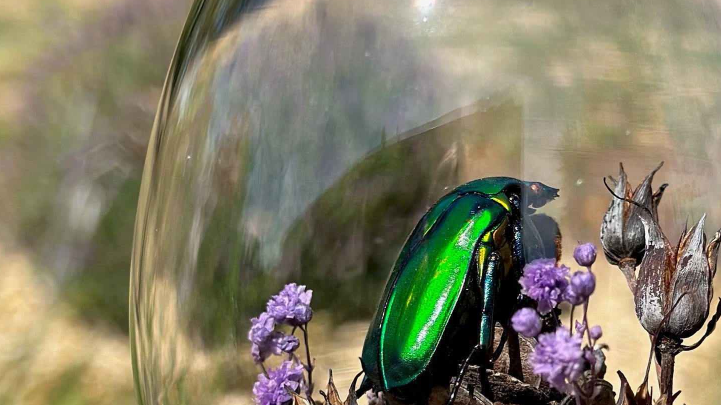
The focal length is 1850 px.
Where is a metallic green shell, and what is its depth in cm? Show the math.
Position in the image: (434, 280)
Endpoints: (380, 384), (491, 177)
Size in the image = √((491 - 380)² + (384 - 177)²) = 235 px
Actual size ≈ 2.8 cm
Distance = focal length · actual size / size in the image = 1850 · 2.8 / 235 = 22.0 cm
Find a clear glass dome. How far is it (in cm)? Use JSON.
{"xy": [428, 87], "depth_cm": 22.6}
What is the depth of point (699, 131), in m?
0.223
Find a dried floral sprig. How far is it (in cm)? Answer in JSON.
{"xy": [665, 324], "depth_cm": 21.9}
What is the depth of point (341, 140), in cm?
22.4
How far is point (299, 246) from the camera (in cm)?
22.8
